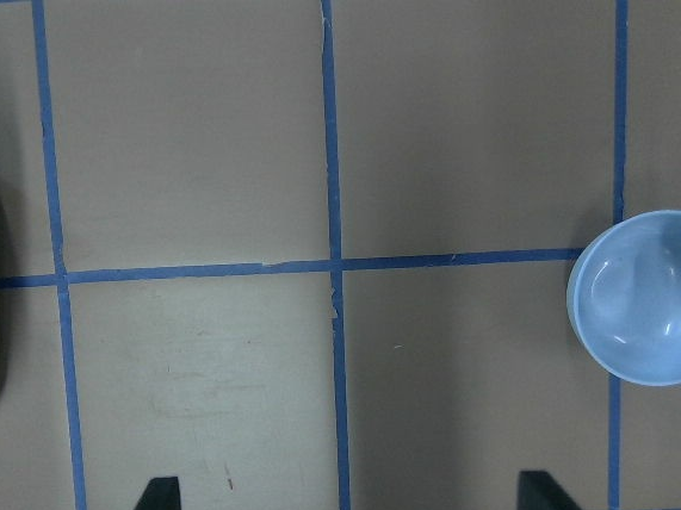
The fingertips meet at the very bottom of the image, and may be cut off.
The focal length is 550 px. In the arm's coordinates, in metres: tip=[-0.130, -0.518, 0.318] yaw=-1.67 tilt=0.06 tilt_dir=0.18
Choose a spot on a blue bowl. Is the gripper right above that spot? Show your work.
Blue bowl: at (633, 298)
Spot straight below the gripper: (326, 332)
Error right in the image ≈ 0.263 m
Error up in the image ≈ 0.027 m
Image right, in the arm's axes = (cos(yaw), sin(yaw)) = (cos(-1.67), sin(-1.67)) = (-0.099, -0.995)
Image up, in the arm's axes = (-sin(yaw), cos(yaw)) = (0.995, -0.099)
Move = error right × image right + error up × image up = 0.263 × (-0.099, -0.995) + 0.027 × (0.995, -0.099) = (0.001, -0.264) m
New position = tip + move = (-0.130, -0.518) + (0.001, -0.264) = (-0.129, -0.782) m
Length of the move = √(0.001² + (-0.264)²) = 0.264 m
Lined up (within 0.02 m)? 0.264 ≥ 0.02, so no
